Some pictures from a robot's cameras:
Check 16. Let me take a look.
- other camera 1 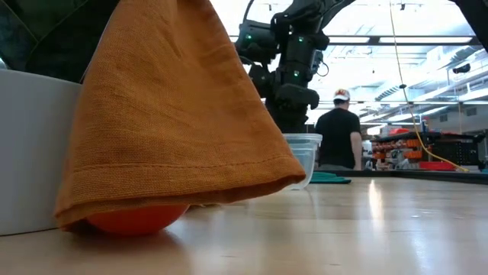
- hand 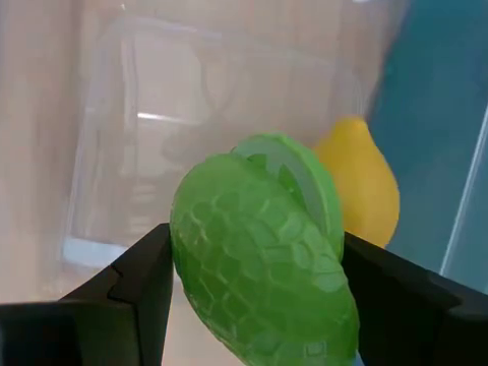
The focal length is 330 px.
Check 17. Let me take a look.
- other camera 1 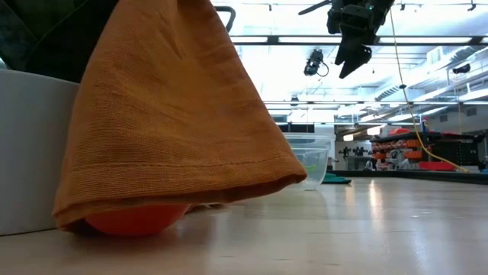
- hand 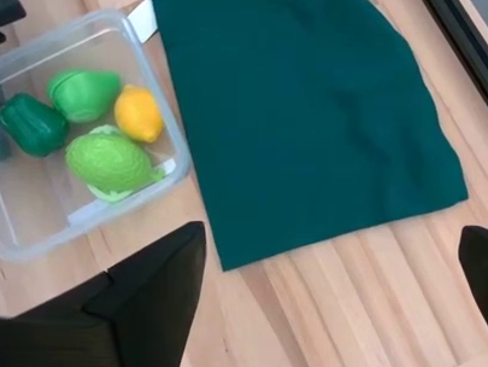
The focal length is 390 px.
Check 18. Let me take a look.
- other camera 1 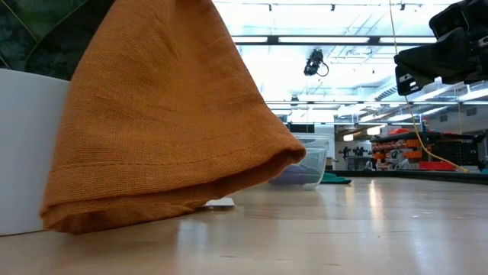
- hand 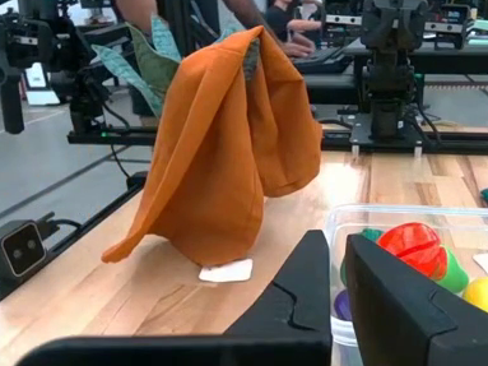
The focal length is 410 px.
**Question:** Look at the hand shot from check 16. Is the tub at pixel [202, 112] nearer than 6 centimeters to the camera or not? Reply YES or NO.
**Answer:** NO

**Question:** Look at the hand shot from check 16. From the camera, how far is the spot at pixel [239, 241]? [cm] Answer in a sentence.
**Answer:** The estimated depth of the spot at pixel [239, 241] from the camera is 8.4 centimeters.

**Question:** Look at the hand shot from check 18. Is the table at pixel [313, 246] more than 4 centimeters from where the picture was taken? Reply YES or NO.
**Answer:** YES

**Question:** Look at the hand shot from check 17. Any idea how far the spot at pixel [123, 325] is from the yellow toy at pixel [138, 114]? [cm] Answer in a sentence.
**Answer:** The yellow toy at pixel [138, 114] lies at a distance from the spot at pixel [123, 325] of about 30.6 centimeters.

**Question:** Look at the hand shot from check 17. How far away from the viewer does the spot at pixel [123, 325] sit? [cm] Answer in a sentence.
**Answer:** The spot at pixel [123, 325] is at a depth of 6.6 centimeters.

